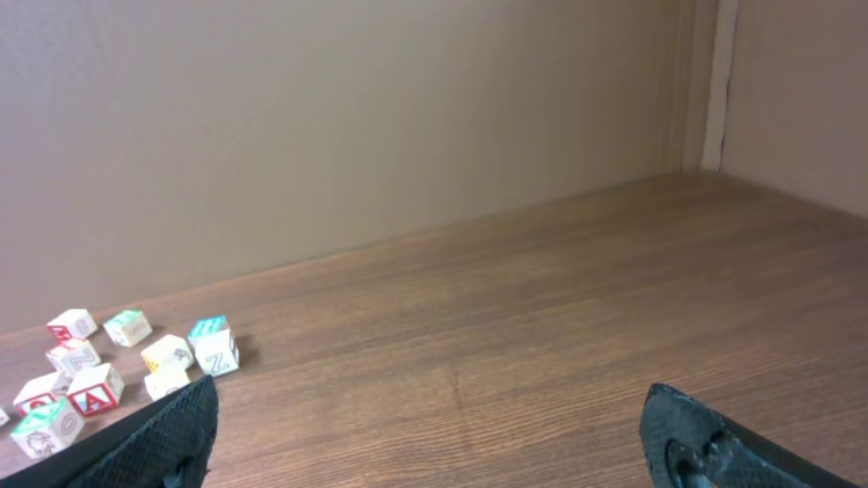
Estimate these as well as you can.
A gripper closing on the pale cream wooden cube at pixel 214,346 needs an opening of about 36 mm.
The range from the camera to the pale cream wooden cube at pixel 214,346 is 417 mm.
